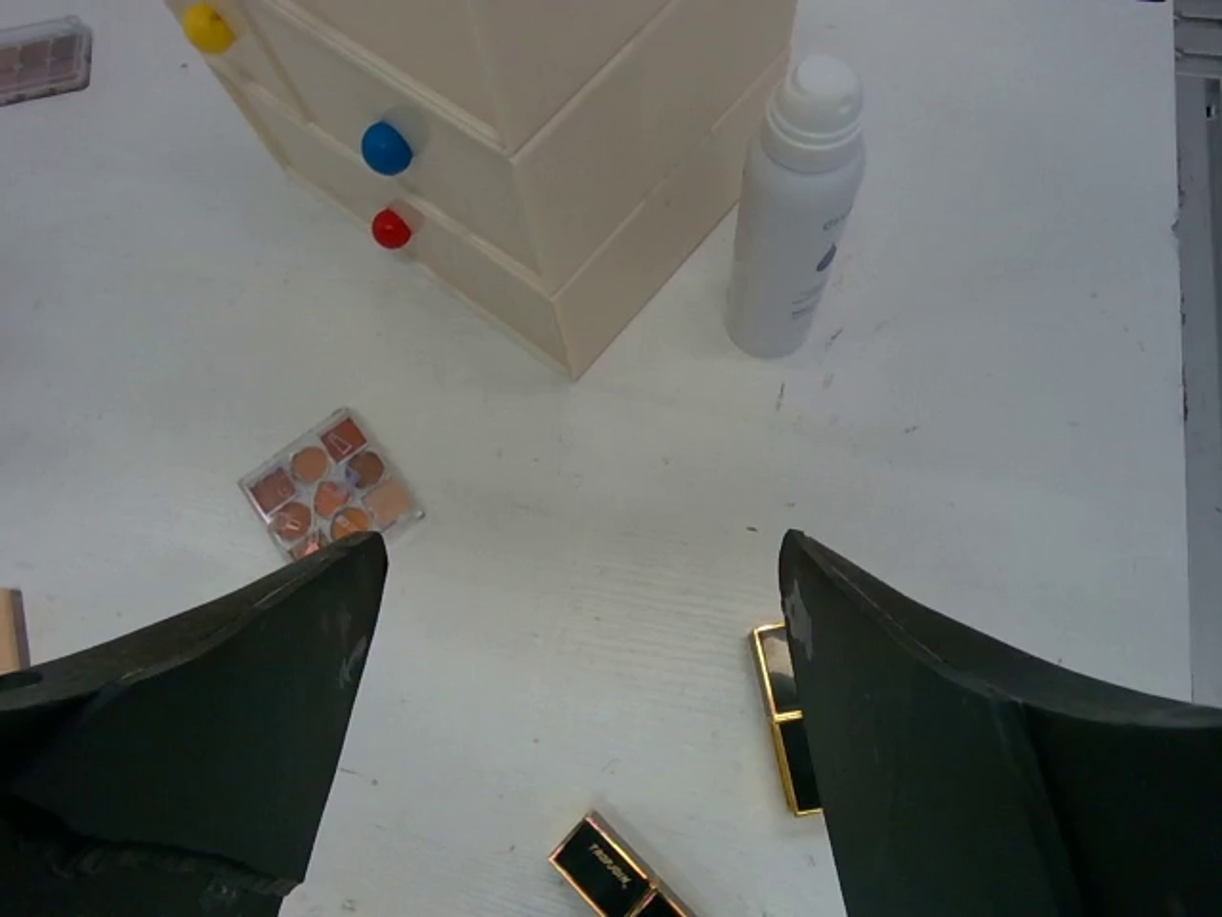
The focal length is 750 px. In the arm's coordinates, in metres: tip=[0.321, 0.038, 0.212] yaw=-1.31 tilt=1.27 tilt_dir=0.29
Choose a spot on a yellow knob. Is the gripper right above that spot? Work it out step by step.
Yellow knob: pixel (205, 27)
Going straight down, the gripper lands at: (632, 671)
Gap right in the picture ≈ -0.171 m
Gap up in the picture ≈ 0.244 m
Picture right, in the arm's axes = (cos(yaw), sin(yaw)) = (cos(-1.31), sin(-1.31)) = (0.258, -0.966)
Picture up, in the arm's axes = (-sin(yaw), cos(yaw)) = (0.966, 0.258)
Move = gap right × picture right + gap up × picture up = -0.171 × (0.258, -0.966) + 0.244 × (0.966, 0.258) = (0.192, 0.228) m
Goal = tip + move = (0.321, 0.038) + (0.192, 0.228) = (0.513, 0.266) m
Distance to move = √(0.192² + 0.228²) = 0.298 m
Lined up (within 0.02 m)? 0.298 ≥ 0.02, so no
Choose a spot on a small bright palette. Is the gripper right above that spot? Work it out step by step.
Small bright palette: pixel (333, 486)
Going straight down, the gripper lands at: (632, 671)
Gap right in the picture ≈ -0.146 m
Gap up in the picture ≈ 0.088 m
Picture right, in the arm's axes = (cos(yaw), sin(yaw)) = (cos(-1.31), sin(-1.31)) = (0.258, -0.966)
Picture up, in the arm's axes = (-sin(yaw), cos(yaw)) = (0.966, 0.258)
Move = gap right × picture right + gap up × picture up = -0.146 × (0.258, -0.966) + 0.088 × (0.966, 0.258) = (0.047, 0.164) m
Goal = tip + move = (0.321, 0.038) + (0.047, 0.164) = (0.368, 0.202) m
Distance to move = √(0.047² + 0.164²) = 0.171 m
Lined up (within 0.02 m)? 0.171 ≥ 0.02, so no
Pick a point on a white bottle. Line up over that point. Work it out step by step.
White bottle: pixel (804, 172)
Going straight down, the gripper lands at: (632, 671)
Gap right in the picture ≈ 0.067 m
Gap up in the picture ≈ 0.150 m
Picture right, in the arm's axes = (cos(yaw), sin(yaw)) = (cos(-1.31), sin(-1.31)) = (0.258, -0.966)
Picture up, in the arm's axes = (-sin(yaw), cos(yaw)) = (0.966, 0.258)
Move = gap right × picture right + gap up × picture up = 0.067 × (0.258, -0.966) + 0.150 × (0.966, 0.258) = (0.162, -0.026) m
Goal = tip + move = (0.321, 0.038) + (0.162, -0.026) = (0.483, 0.012) m
Distance to move = √(0.162² + (-0.026)²) = 0.164 m
Lined up to begin with (within 0.02 m)? 0.164 ≥ 0.02, so no
